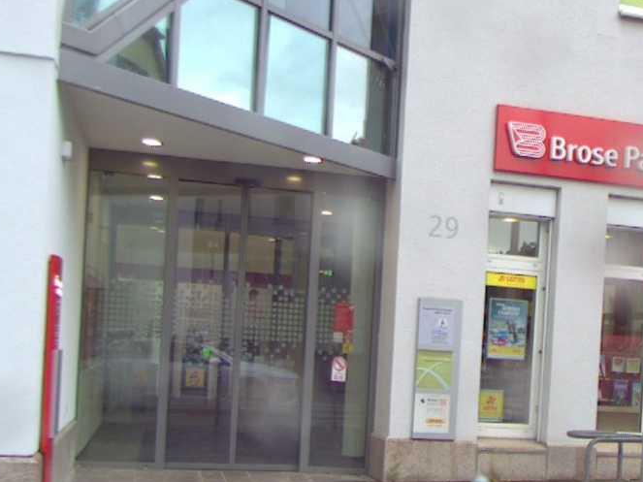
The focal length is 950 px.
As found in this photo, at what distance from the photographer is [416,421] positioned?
31.4ft

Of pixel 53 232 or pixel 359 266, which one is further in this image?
pixel 359 266

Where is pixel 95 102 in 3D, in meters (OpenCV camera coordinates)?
(-1.90, -1.11, 8.42)

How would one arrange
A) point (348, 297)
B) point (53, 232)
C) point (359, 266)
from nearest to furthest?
point (53, 232)
point (348, 297)
point (359, 266)

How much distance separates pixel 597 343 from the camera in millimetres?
11104

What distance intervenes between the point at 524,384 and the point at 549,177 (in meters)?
2.14

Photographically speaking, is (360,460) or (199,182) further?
(199,182)

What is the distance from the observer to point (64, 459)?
357 inches

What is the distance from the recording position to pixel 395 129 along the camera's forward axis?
9.87 metres

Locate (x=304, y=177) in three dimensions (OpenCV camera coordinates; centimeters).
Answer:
(-17, -62, 1018)

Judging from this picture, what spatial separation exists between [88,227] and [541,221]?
16.6ft

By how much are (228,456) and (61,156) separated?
3.46 m

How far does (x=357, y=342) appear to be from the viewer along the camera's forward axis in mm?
11096

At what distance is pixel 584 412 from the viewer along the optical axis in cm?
1006

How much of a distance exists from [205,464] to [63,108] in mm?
3567

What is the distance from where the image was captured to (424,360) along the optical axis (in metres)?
9.61

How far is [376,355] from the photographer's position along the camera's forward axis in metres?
9.82

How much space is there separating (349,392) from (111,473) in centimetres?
341

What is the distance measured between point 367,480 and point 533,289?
2.69m

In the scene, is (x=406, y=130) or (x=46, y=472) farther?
(x=406, y=130)

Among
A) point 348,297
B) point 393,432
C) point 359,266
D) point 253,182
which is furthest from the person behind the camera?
point 253,182

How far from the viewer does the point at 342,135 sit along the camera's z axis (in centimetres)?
933

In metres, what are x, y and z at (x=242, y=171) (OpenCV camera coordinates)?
(-0.78, -0.67, 9.96)
